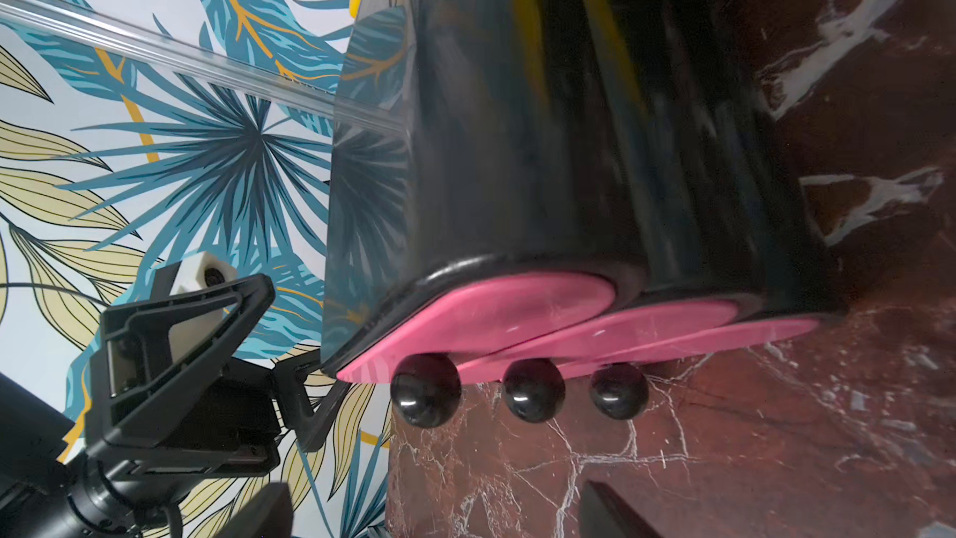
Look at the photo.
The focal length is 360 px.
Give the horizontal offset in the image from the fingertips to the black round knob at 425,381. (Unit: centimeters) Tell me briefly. About 0.4 centimeters left.
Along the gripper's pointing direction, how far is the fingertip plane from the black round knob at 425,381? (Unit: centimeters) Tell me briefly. Approx. 5.0 centimeters.
